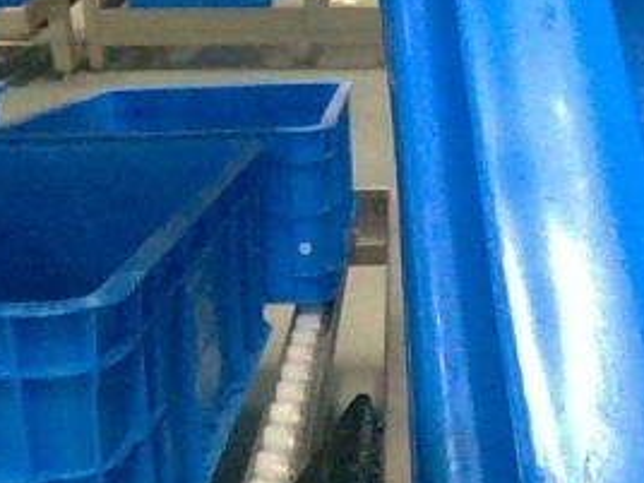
### What's the z-distance of the spot at pixel <25, 349> from the camera? Report lengths in cm. A rough figure will do. Number only.
40

### Please report how much more distance separates the camera from the spot at pixel <210, 323> than from the spot at pixel <479, 138>. Report lengths in cm. A rough figure will do. Number only.
54

### What's the distance from my viewpoint to the spot at pixel <635, 366>? Report lengths in cm. A rough figure will do. Number only.
8

### Let me know the depth of the spot at pixel <630, 219>. Report lengths in cm. A rough figure will do. Number only.
8

### Roughly how much farther back than the spot at pixel <414, 154> is the spot at pixel <179, 227>? Report lengths in cm. A rough figure will do. Number only.
42

